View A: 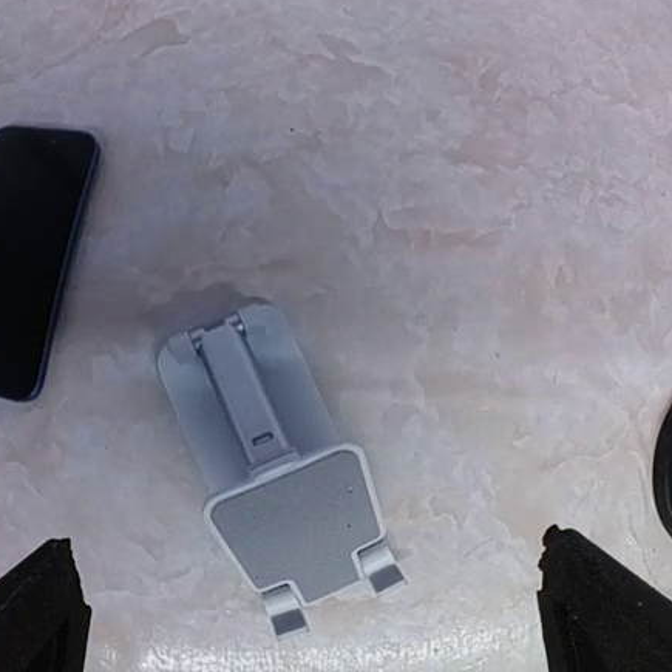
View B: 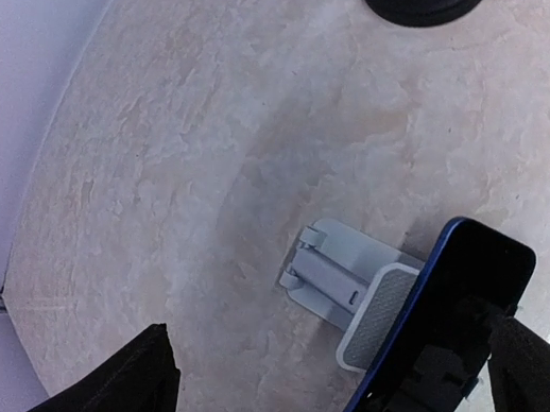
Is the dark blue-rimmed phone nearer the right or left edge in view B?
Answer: right
